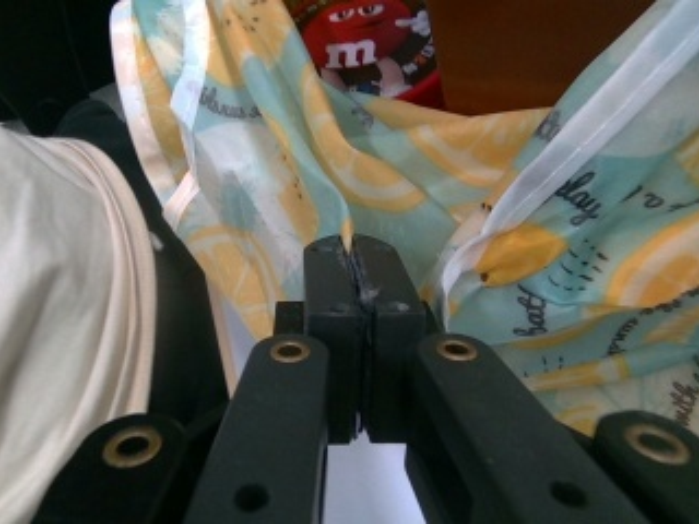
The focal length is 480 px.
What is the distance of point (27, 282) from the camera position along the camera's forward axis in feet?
0.614

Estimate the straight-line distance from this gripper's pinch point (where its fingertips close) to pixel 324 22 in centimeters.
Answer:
8.5

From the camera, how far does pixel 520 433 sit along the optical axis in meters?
0.057

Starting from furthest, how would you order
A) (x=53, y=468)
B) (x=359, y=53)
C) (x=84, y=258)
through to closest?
(x=84, y=258)
(x=53, y=468)
(x=359, y=53)

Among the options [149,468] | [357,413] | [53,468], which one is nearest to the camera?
[149,468]

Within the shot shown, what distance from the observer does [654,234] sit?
0.109 metres

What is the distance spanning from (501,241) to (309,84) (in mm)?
61

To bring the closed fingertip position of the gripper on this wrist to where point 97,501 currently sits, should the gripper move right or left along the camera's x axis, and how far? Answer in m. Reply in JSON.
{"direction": "left", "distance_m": 0.027}

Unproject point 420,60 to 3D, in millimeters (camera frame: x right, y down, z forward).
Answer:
(19, -53, 127)

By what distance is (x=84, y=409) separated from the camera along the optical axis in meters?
0.188

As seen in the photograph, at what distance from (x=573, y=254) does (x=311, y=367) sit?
0.188 ft

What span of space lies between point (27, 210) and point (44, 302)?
0.043 m

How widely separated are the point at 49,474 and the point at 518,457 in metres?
0.191

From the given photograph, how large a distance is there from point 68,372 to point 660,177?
0.700 feet

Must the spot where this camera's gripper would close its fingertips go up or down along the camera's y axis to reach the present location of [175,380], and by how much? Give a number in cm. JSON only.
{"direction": "down", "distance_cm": 5.1}

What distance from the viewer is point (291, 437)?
5.5 cm

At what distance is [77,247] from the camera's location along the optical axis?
212 mm

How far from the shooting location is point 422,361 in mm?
70

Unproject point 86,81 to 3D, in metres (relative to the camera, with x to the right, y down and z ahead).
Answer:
(-0.266, -0.182, 0.459)

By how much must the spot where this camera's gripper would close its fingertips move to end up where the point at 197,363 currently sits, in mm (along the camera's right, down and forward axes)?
(-76, 44, 117)

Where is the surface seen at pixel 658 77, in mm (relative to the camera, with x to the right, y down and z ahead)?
(48, -29, 77)

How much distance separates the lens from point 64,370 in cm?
19.1

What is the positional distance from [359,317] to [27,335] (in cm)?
17.1

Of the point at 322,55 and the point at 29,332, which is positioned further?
the point at 29,332

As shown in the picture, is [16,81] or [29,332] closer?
[29,332]

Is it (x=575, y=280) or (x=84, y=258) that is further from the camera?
(x=84, y=258)

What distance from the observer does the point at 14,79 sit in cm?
39.8
